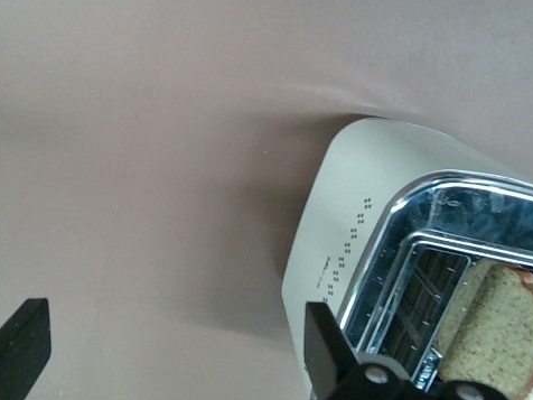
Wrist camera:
For the TCP to aim directly at the toaster, the required in-plane correction is 14 centimeters to the right and 1 centimeter up.
Along the gripper's own axes, the bread is offset from the fingertips by 22 centimeters to the right, 8 centimeters down and 12 centimeters forward.
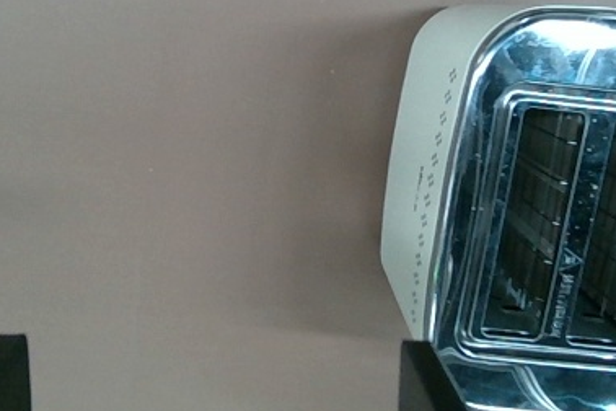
For the TCP to aim directly at the toaster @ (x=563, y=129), the required in-plane correction is 19 centimeters to the right and 3 centimeters up.
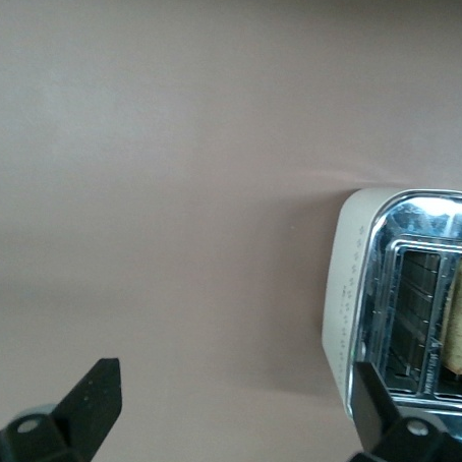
For the TCP to aim directly at the toaster, the required in-plane correction is 14 centimeters to the right and 2 centimeters up.
